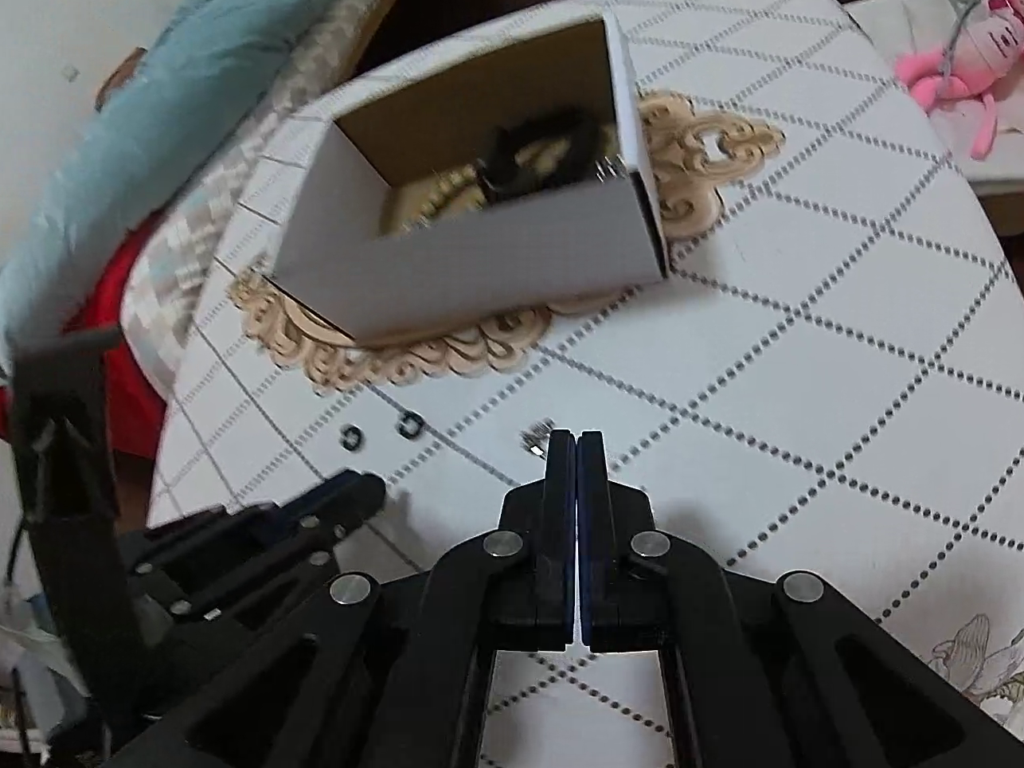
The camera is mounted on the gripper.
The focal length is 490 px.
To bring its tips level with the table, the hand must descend 5.9 cm.
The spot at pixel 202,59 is 12.0 cm above the table.
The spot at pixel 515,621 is 11.1 cm above the table.
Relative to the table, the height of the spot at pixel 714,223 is 0.0 cm.
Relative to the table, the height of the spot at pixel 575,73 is 3.9 cm.
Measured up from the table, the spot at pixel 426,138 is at 2.9 cm.
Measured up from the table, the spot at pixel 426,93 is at 5.8 cm.
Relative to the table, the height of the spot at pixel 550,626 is 10.9 cm.
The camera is 18.5 cm above the table.
